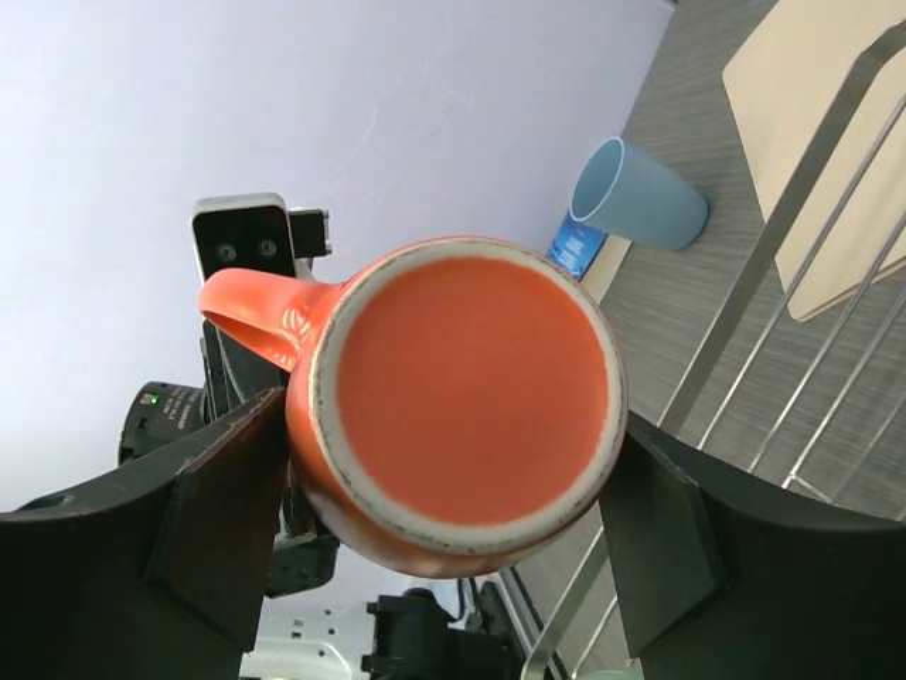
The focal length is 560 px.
Q1. To get the orange-red mug at (x=457, y=393) sharp after focusing on the blue book at (x=576, y=241), would the focus have to move closer in?
A1. yes

Q2. To push the small light-blue cup at (x=627, y=194) away from the orange-red mug at (x=457, y=393), which side of the small light-blue cup at (x=627, y=194) does my hand go on, right or left, from the camera's view?
A2. left

Q3. From the camera's view, the space between the small light-blue cup at (x=627, y=194) and the orange-red mug at (x=457, y=393) lies on which side of the small light-blue cup at (x=627, y=194), left or right?
A3. left

Q4. Reading the photo as a north-up map, which of the small light-blue cup at (x=627, y=194) or the orange-red mug at (x=457, y=393) would you reach first when walking in from its southern edge?
A4. the orange-red mug

Q5. Is it false that the blue book at (x=576, y=241) is closer to the camera than the orange-red mug at (x=457, y=393)?
A5. yes

